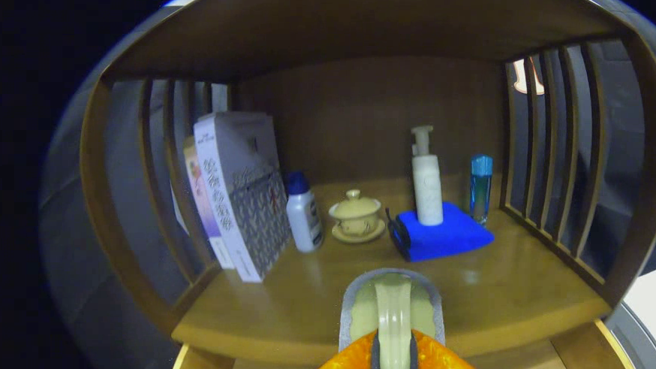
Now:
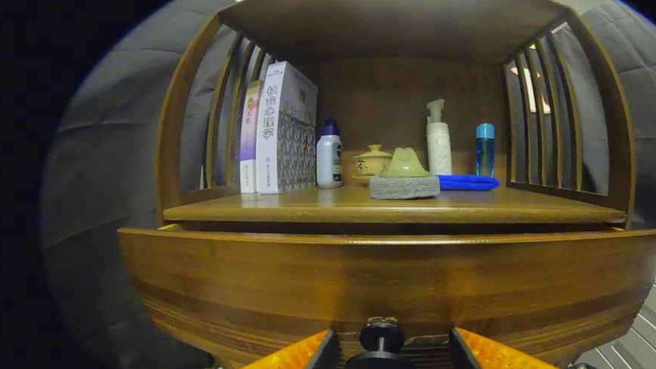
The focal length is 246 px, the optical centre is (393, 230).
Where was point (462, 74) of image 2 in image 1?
[454, 75]
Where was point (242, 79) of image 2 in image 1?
[171, 139]
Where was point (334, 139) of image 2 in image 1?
[305, 199]
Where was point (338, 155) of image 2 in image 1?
[314, 215]
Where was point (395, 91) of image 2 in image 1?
[370, 104]
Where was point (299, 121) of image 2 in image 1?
[258, 181]
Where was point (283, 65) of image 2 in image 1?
[211, 125]
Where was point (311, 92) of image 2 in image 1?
[264, 129]
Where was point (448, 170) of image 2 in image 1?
[438, 214]
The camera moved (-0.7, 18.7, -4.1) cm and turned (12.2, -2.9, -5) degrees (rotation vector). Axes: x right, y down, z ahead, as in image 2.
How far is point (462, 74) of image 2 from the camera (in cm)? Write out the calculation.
Match in image 1: (454, 75)
Lens distortion: too large to triangulate
Depth by eye ≈ 45.3 cm
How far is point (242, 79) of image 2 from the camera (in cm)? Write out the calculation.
Match in image 1: (171, 139)
Lens distortion: too large to triangulate
Depth by eye ≈ 28.8 cm
